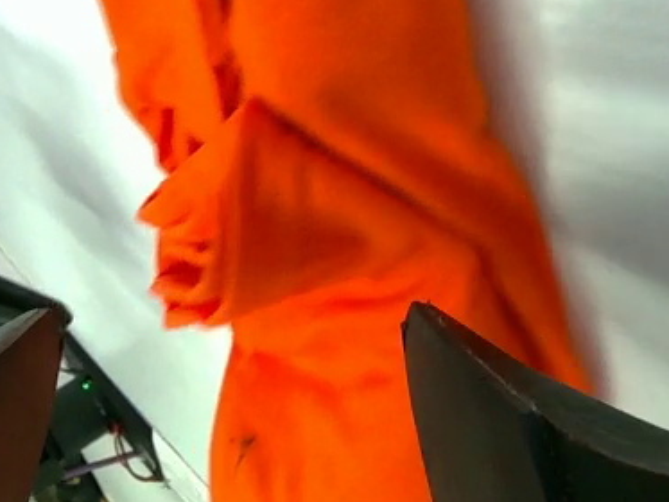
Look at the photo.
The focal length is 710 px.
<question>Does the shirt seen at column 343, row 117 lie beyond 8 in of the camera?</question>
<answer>no</answer>
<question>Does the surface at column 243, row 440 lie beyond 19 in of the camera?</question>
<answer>no</answer>
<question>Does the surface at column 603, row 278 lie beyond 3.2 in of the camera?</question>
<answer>yes</answer>
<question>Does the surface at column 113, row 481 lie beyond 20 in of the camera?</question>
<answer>yes</answer>
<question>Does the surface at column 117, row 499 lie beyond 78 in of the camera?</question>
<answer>no</answer>
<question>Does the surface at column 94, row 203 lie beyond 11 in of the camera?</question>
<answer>yes</answer>
